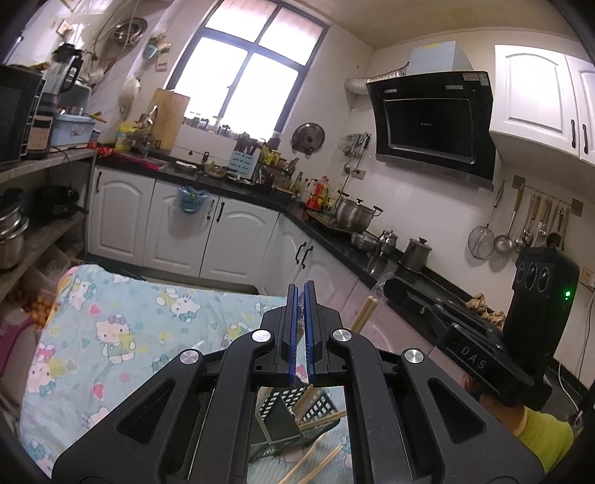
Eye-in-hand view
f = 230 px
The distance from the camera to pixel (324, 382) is 0.07m.
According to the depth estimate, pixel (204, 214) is 1.28m from the camera.
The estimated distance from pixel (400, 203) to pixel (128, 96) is 1.99m.
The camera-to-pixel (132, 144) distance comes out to 1.26m.
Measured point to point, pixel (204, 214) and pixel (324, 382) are 1.35m apart.
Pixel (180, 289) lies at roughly 0.55m from the camera.
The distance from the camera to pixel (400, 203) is 1.35m.
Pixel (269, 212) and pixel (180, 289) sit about 0.96m from each other.
